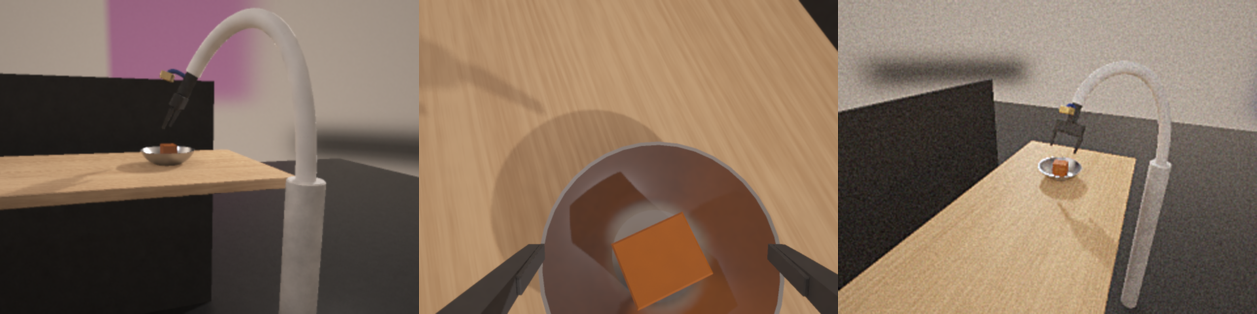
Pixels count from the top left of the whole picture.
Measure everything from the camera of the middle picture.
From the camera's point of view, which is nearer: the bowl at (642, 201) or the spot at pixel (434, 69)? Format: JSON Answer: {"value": "bowl at (642, 201)"}
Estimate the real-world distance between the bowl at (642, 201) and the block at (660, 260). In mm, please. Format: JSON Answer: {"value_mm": 77}
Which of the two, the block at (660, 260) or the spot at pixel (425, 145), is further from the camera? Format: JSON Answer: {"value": "spot at pixel (425, 145)"}
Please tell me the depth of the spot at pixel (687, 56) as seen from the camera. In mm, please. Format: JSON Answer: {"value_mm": 318}
